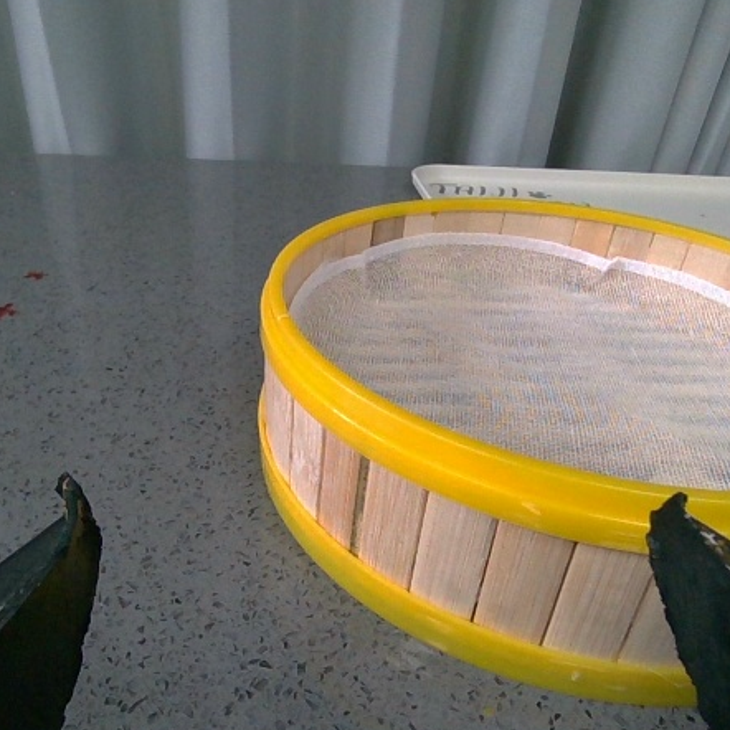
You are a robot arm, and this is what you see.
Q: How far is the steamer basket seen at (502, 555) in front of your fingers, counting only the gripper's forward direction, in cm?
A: 4.1 cm
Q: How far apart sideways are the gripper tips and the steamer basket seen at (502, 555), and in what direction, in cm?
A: Right: 3.8 cm
